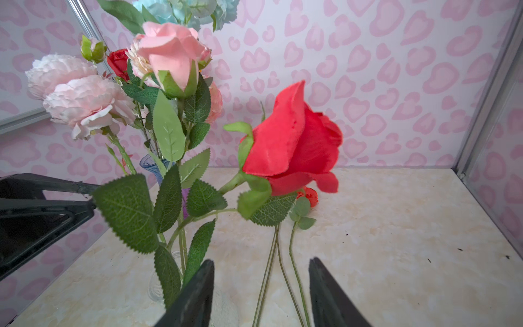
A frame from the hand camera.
In the camera view, which side of the red rose seen at column 117, row 59, right or left, faces away from the gripper?
Answer:
left
When packing items in order from the camera's right side to its left side, would the gripper be packed after the red rose seen at column 117, row 59?
Answer:
no
